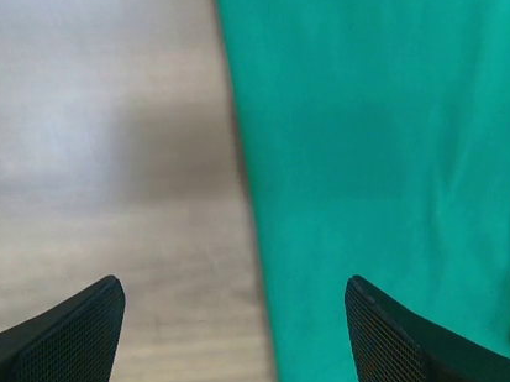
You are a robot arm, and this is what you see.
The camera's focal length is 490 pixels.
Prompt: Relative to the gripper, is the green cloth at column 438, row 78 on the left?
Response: No

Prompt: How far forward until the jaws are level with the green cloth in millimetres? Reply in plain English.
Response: The fingertips would draw level with the green cloth after a forward move of 78 millimetres.

